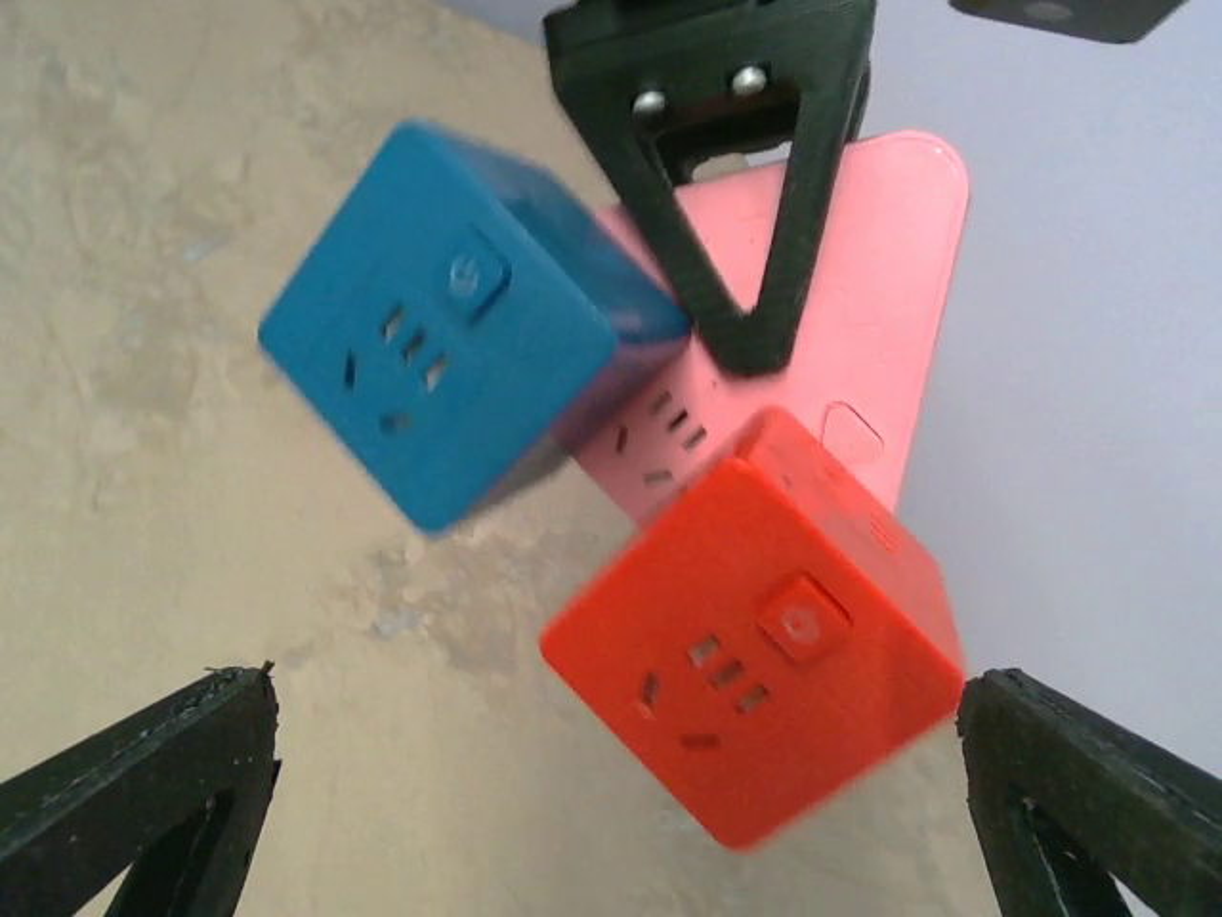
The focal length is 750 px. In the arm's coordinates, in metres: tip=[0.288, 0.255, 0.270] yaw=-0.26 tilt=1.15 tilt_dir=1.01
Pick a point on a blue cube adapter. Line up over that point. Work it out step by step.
Blue cube adapter: pixel (464, 323)
Spot straight below the gripper: (224, 872)
Error right in the image ≈ -0.023 m, ignoring height (the point only appears right of the landing spot because of the viewpoint)
Error up in the image ≈ 0.070 m
Image right, in the arm's axes = (cos(yaw), sin(yaw)) = (cos(-0.26), sin(-0.26)) = (0.966, -0.257)
Image up, in the arm's axes = (-sin(yaw), cos(yaw)) = (0.257, 0.966)
Move = error right × image right + error up × image up = -0.023 × (0.966, -0.257) + 0.070 × (0.257, 0.966) = (-0.004, 0.074) m
Goal = tip + move = (0.288, 0.255) + (-0.004, 0.074) = (0.284, 0.329) m
Length of the move = √((-0.004)² + 0.074²) = 0.074 m
Already lined up (within 0.02 m)? 0.074 ≥ 0.02, so no
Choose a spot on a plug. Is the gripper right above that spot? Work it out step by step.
Plug: pixel (766, 644)
Spot straight below the gripper: (224, 872)
Error right in the image ≈ 0.039 m
Error up in the image ≈ 0.021 m
Image right, in the arm's axes = (cos(yaw), sin(yaw)) = (cos(-0.26), sin(-0.26)) = (0.966, -0.257)
Image up, in the arm's axes = (-sin(yaw), cos(yaw)) = (0.257, 0.966)
Move = error right × image right + error up × image up = 0.039 × (0.966, -0.257) + 0.021 × (0.257, 0.966) = (0.043, 0.010) m
Goal = tip + move = (0.288, 0.255) + (0.043, 0.010) = (0.331, 0.265) m
Length of the move = √(0.043² + 0.010²) = 0.044 m
Lined up (within 0.02 m)? 0.044 ≥ 0.02, so no
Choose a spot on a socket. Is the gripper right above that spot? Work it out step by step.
Socket: pixel (850, 383)
Spot straight below the gripper: (224, 872)
Error right in the image ≈ 0.066 m
Error up in the image ≈ 0.087 m
Image right, in the arm's axes = (cos(yaw), sin(yaw)) = (cos(-0.26), sin(-0.26)) = (0.966, -0.257)
Image up, in the arm's axes = (-sin(yaw), cos(yaw)) = (0.257, 0.966)
Move = error right × image right + error up × image up = 0.066 × (0.966, -0.257) + 0.087 × (0.257, 0.966) = (0.086, 0.067) m
Goal = tip + move = (0.288, 0.255) + (0.086, 0.067) = (0.374, 0.322) m
Length of the move = √(0.086² + 0.067²) = 0.109 m
Lined up (within 0.02 m)? 0.109 ≥ 0.02, so no
